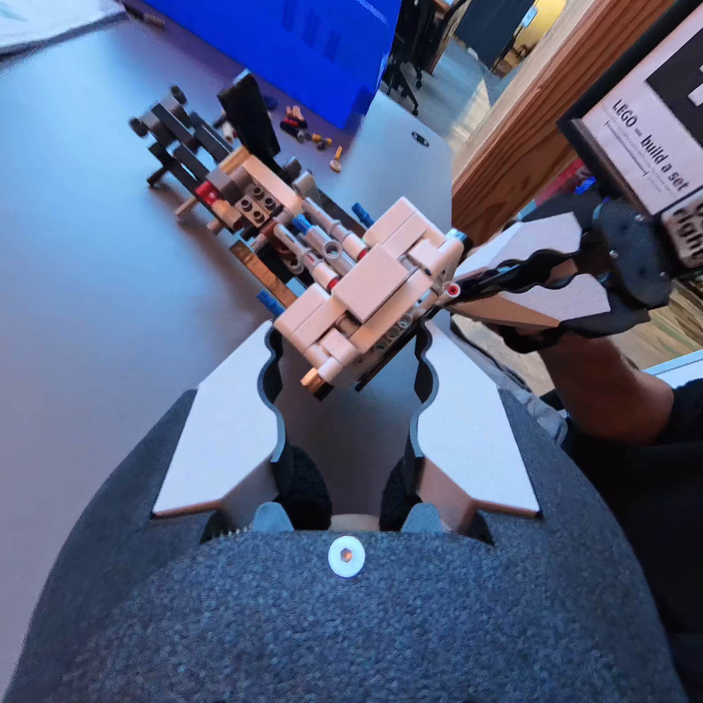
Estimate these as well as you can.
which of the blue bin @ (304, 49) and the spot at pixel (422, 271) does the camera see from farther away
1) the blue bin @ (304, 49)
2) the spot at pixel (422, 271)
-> 1
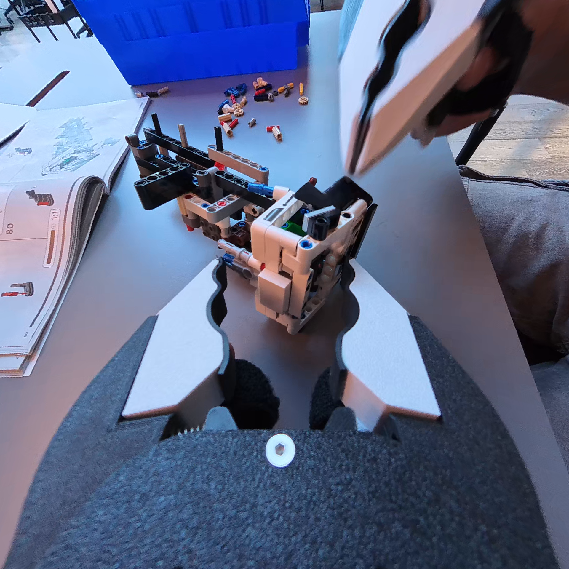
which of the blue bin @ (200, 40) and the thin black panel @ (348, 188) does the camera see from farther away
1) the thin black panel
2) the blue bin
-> 2
